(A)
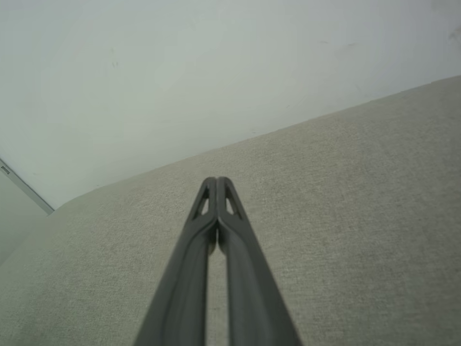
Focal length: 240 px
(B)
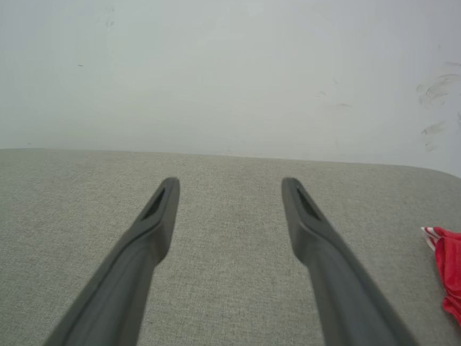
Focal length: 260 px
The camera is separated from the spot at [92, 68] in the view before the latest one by 61.6 centimetres.
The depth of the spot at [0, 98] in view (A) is 71.0 centimetres.
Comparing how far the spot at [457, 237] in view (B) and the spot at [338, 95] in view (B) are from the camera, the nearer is the spot at [457, 237] in view (B).
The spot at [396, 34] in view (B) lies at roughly 51.4 centimetres from the camera.
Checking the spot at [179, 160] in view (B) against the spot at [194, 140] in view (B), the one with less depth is the spot at [179, 160] in view (B).
